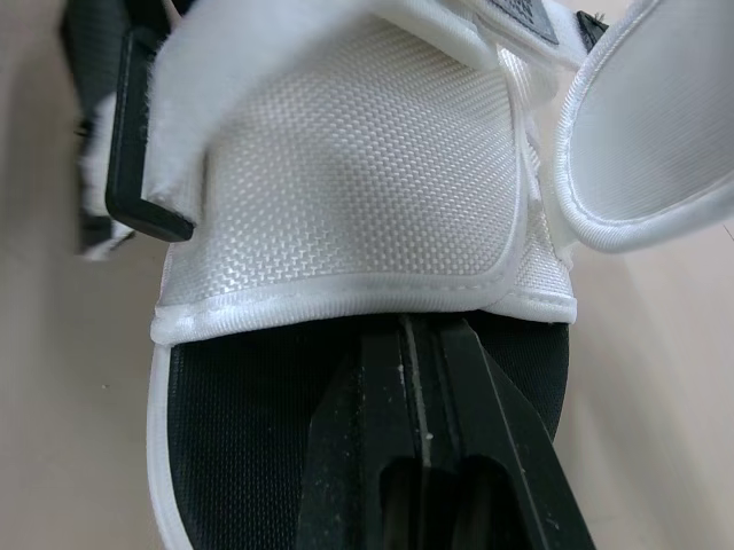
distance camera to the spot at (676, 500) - 140 millimeters.
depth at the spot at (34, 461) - 89 millimeters.
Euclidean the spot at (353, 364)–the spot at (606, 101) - 87 millimeters.
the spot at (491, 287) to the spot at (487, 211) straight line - 16 millimeters.
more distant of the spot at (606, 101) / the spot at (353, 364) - The spot at (606, 101).
